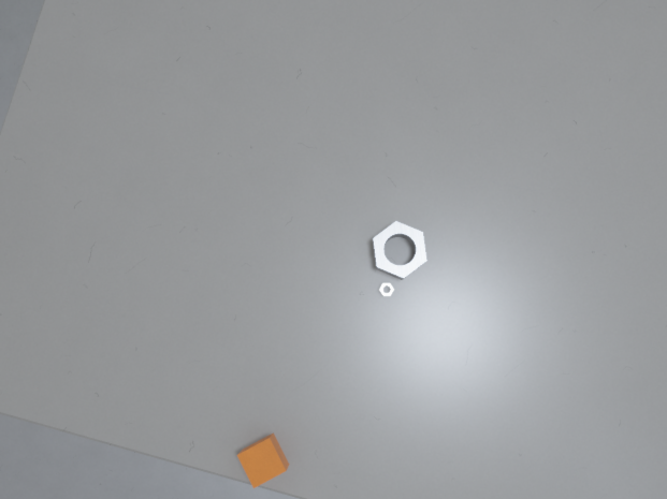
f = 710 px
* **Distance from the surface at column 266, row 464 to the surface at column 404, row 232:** 7.9 inches
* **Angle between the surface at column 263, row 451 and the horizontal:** 0 degrees
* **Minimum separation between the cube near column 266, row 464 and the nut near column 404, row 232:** 5.9 inches
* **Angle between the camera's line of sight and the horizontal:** 83 degrees
